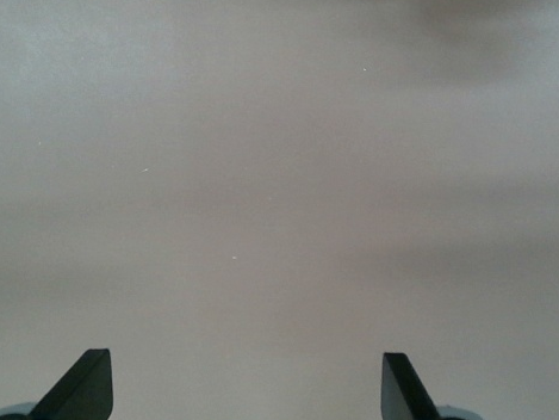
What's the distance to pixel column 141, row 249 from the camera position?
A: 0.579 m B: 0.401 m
A
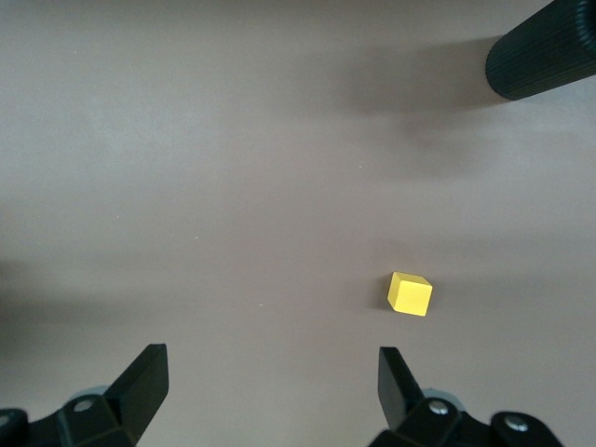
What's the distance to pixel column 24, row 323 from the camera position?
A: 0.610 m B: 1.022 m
A
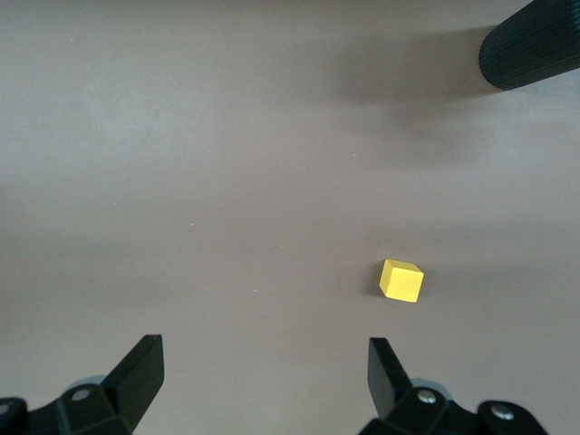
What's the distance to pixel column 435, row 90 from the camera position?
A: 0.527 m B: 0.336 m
A
